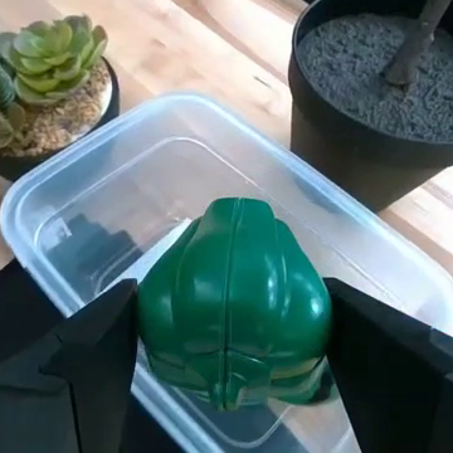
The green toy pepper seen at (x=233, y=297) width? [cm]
4.2 cm

